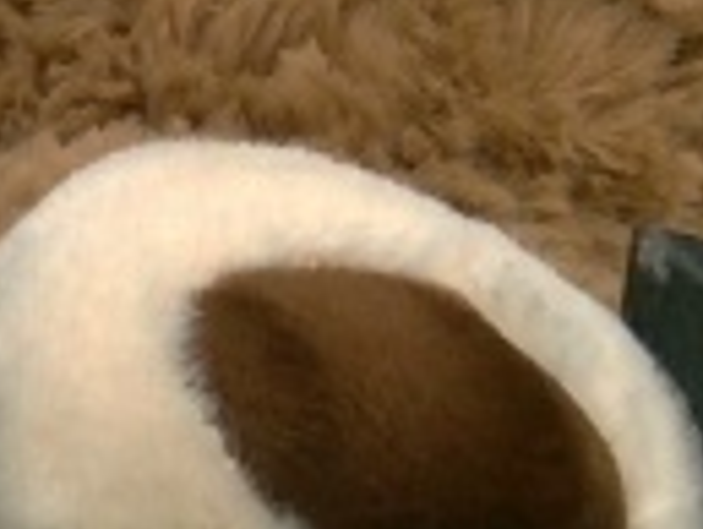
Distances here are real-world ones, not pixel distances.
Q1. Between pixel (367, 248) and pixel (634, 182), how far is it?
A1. 86 mm

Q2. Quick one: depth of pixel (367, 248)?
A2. 98 mm

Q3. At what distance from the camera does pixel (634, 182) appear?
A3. 174 mm

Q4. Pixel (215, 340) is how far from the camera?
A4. 91 mm

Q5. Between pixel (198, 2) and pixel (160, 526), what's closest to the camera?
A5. pixel (160, 526)

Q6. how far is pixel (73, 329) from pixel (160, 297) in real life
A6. 7 mm

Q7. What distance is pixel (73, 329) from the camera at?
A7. 90 mm

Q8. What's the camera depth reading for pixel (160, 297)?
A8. 93 mm

